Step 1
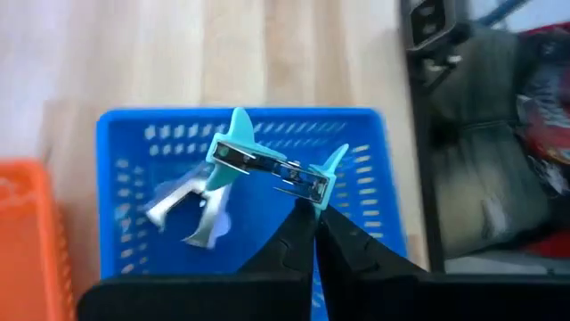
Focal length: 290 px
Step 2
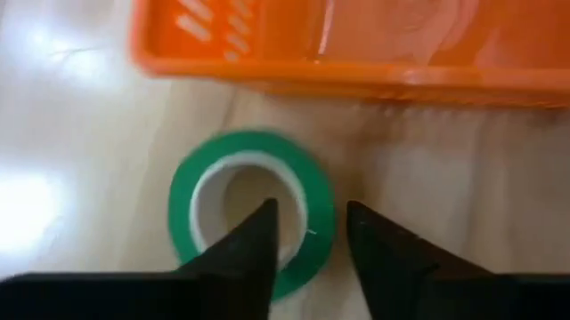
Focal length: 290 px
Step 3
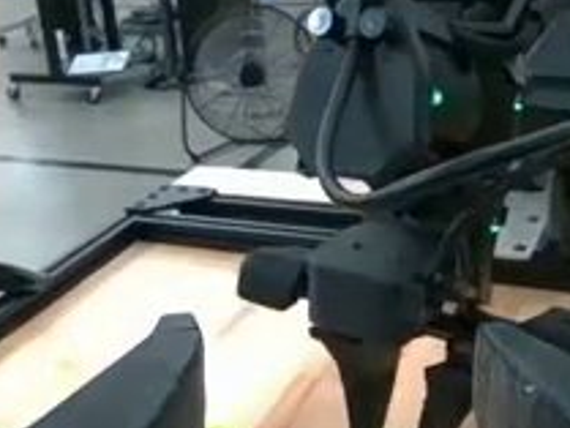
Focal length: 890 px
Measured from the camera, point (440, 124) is 352 millimetres away.
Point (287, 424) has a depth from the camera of 500 millimetres.
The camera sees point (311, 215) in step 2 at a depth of 98 millimetres.
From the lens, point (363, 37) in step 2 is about 120 millimetres away.
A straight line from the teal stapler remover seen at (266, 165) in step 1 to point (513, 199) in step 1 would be 572 millimetres long.
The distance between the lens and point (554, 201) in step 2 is 105 millimetres.
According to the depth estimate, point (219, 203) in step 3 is 784 millimetres from the camera.
